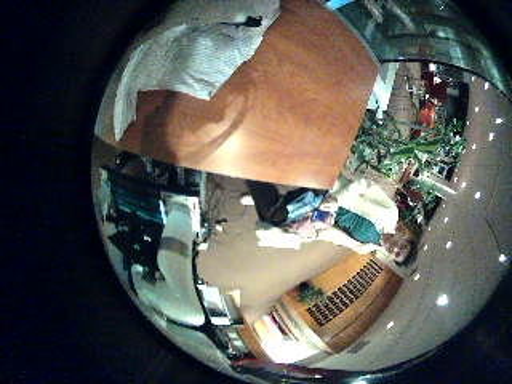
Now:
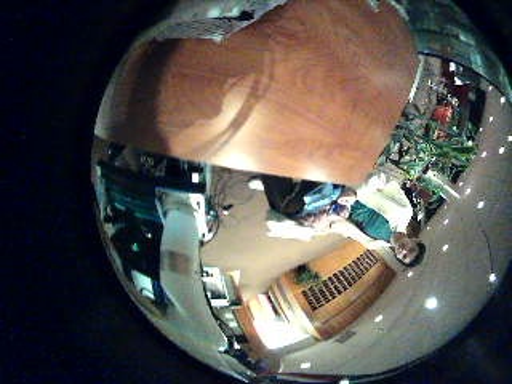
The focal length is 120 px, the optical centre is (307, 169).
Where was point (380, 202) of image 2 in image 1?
[363, 206]
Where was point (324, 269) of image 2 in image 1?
[327, 284]
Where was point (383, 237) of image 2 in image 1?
[371, 240]
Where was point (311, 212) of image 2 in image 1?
[295, 219]
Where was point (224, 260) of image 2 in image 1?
[223, 278]
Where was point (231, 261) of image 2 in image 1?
[229, 280]
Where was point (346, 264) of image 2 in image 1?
[350, 277]
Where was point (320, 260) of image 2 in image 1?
[322, 276]
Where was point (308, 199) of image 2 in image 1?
[290, 207]
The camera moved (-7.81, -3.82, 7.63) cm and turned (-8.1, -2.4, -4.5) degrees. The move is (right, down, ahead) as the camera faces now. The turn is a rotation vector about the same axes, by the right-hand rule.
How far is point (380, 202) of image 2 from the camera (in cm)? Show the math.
Match in image 1: (363, 206)
Lens distortion: too large to triangulate
Depth ≈ 67.2 cm
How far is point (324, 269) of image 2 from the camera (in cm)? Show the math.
Match in image 1: (327, 284)
Lens distortion: too large to triangulate
Depth ≈ 351.7 cm
